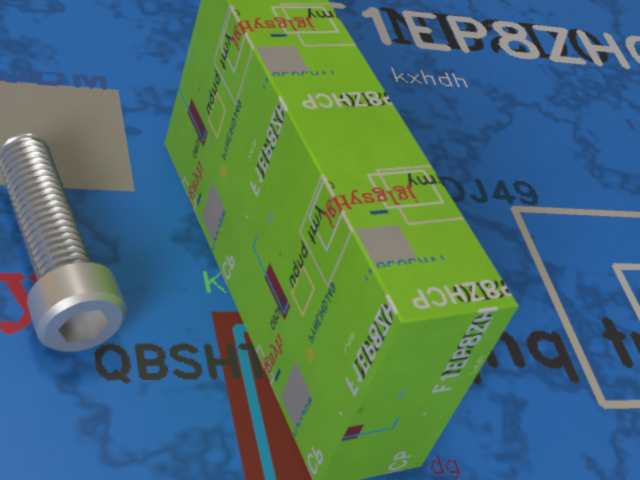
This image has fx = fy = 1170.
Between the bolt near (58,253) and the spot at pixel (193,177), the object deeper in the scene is the spot at pixel (193,177).
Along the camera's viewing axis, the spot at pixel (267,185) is 16.0 in out.
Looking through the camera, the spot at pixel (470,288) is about 13.9 in away.
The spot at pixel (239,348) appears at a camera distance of 16.9 in.
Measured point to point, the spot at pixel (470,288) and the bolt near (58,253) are 5.8 in apart.
